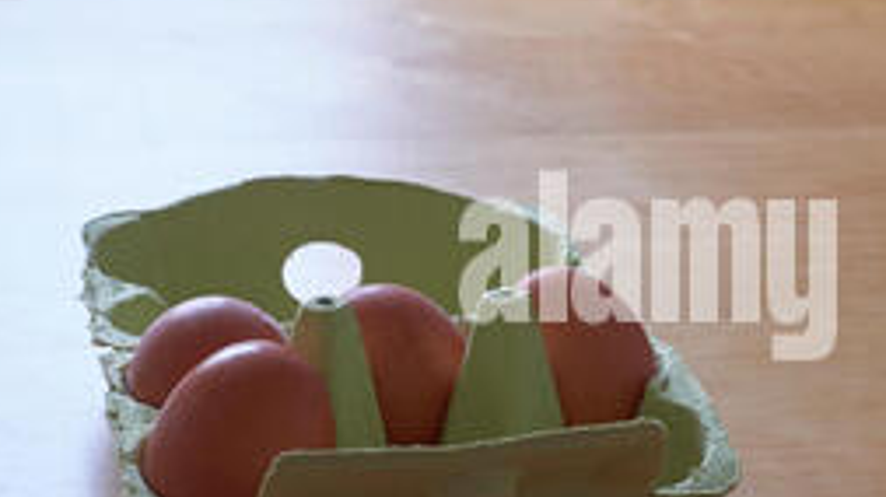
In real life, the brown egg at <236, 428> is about 5.2cm long.
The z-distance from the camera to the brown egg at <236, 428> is 88.7cm.
